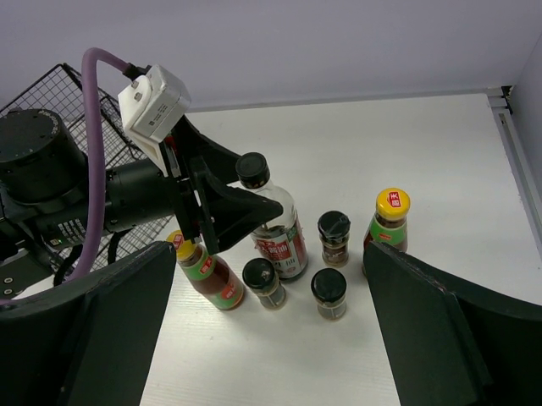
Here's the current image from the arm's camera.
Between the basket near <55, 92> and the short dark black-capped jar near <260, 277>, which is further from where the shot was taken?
I'd go with the basket.

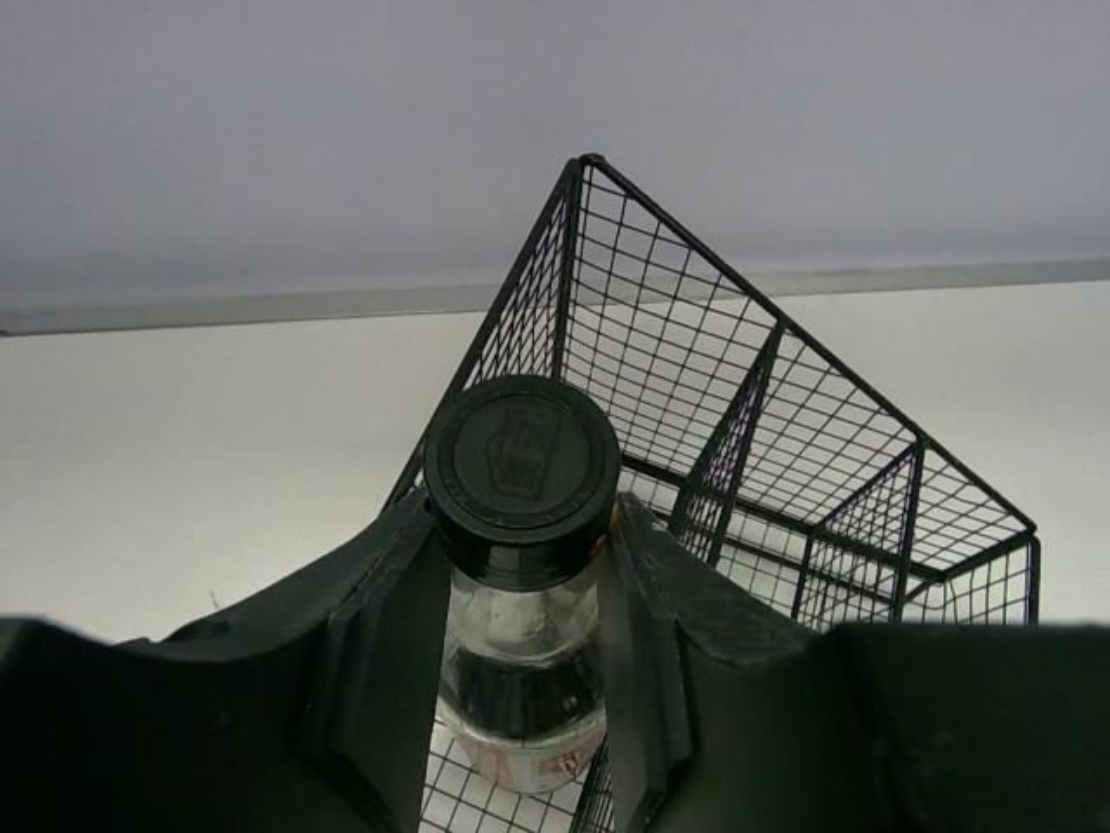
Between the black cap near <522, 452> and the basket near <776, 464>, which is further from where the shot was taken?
I'd go with the basket.

